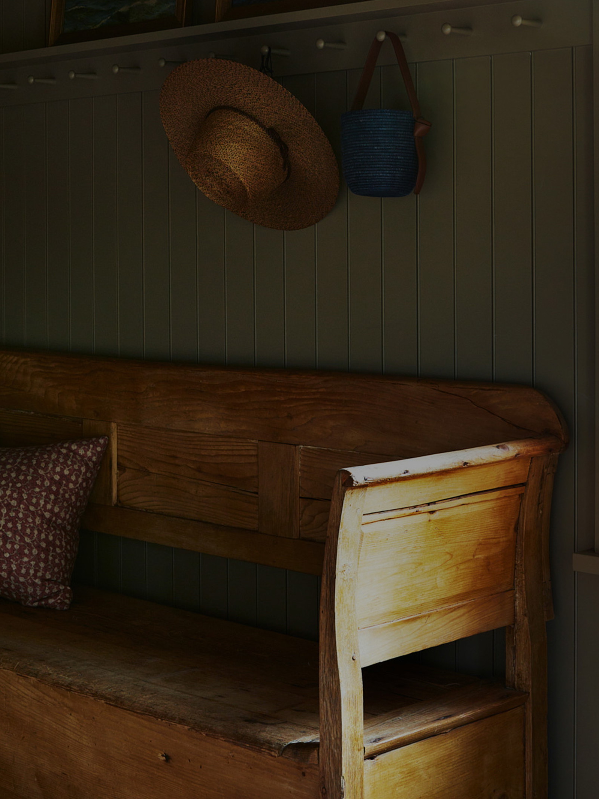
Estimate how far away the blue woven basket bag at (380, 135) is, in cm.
229.1
